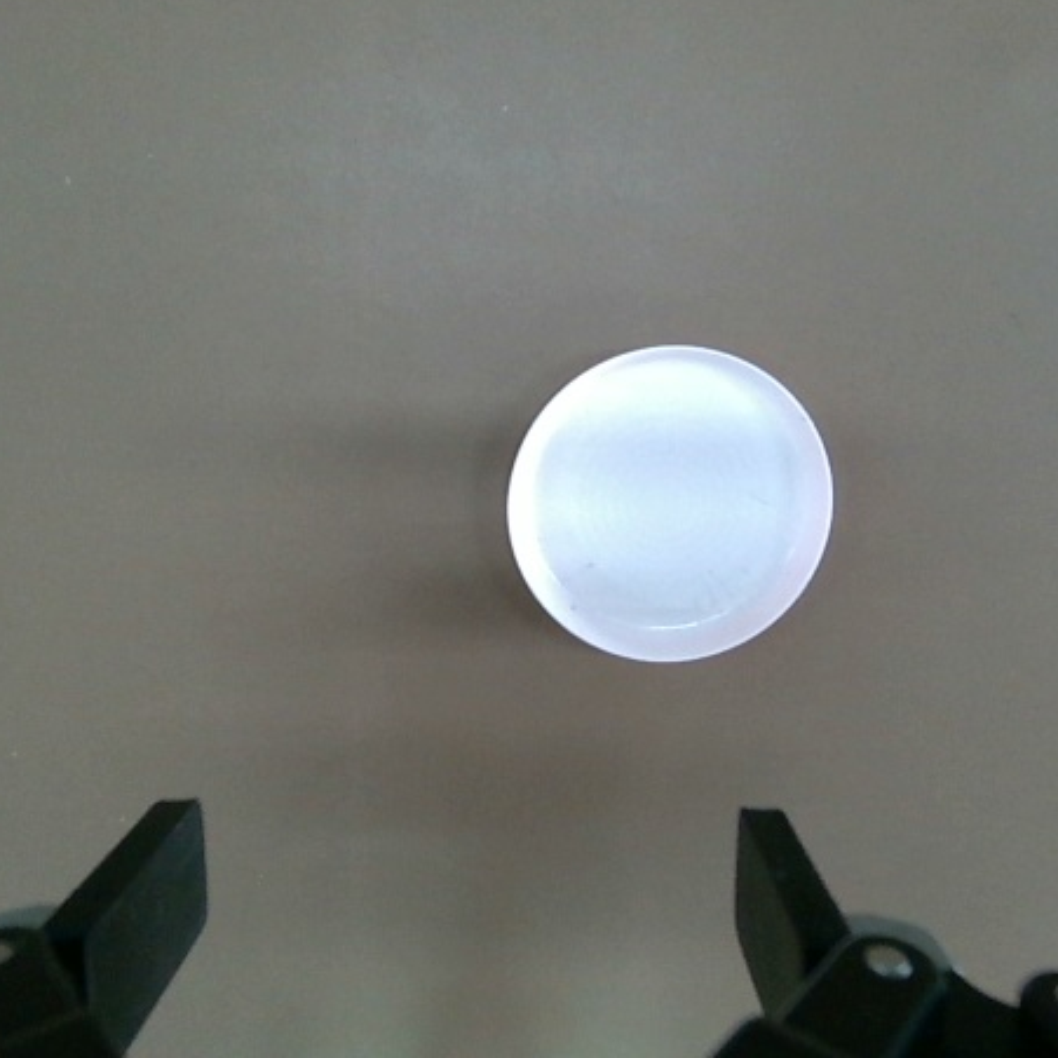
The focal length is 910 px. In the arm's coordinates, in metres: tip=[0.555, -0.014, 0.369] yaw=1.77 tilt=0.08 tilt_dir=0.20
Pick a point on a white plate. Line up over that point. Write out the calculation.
White plate: at (669, 496)
Where the gripper would land: (512, 479)
Error right in the image ≈ 0.090 m
Error up in the image ≈ -0.013 m
Image right, in the arm's axes = (cos(yaw), sin(yaw)) = (cos(1.77), sin(1.77)) = (-0.198, 0.980)
Image up, in the arm's axes = (-sin(yaw), cos(yaw)) = (-0.980, -0.198)
Move = error right × image right + error up × image up = 0.090 × (-0.198, 0.980) + (-0.013) × (-0.980, -0.198) = (-0.005, 0.091) m
New position = tip + move = (0.555, -0.014) + (-0.005, 0.091) = (0.550, 0.077) m
Length of the move = √((-0.005)² + 0.091²) = 0.091 m
Lined up before the move (within 0.02 m)? 0.091 ≥ 0.02, so no
